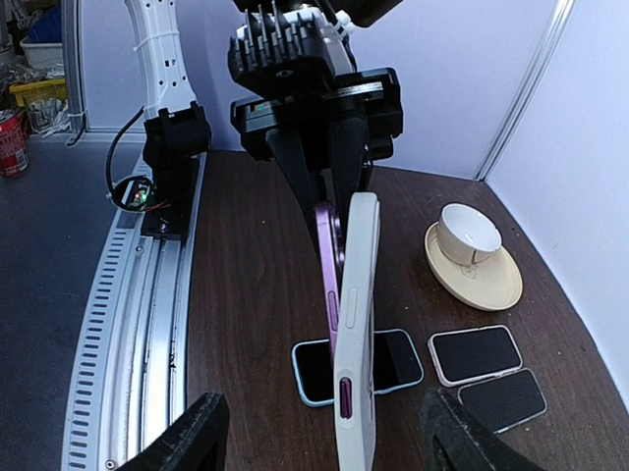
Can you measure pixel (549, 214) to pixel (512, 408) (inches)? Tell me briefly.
Straight-line distance, pixel (549, 214) to pixel (512, 408): 19.4 inches.
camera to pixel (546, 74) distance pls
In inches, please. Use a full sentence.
Pixel (546, 74) has a depth from the camera of 24.7 inches.
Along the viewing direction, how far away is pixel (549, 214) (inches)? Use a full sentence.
From the viewpoint of this photo, pixel (549, 214) is 25.3 inches away.
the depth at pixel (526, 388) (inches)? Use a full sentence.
Pixel (526, 388) is at a depth of 14.5 inches.
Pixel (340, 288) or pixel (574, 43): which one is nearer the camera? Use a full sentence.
Of pixel (340, 288) and pixel (574, 43), nearest the camera position is pixel (340, 288).
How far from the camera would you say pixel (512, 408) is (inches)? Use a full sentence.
In camera coordinates, pixel (512, 408) has a depth of 13.5 inches.
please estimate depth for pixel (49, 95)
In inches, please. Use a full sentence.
The estimated depth of pixel (49, 95) from the camera is 22.3 inches.
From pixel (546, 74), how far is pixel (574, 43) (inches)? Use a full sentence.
distance from pixel (546, 74) to pixel (574, 43) is roughly 4.4 inches
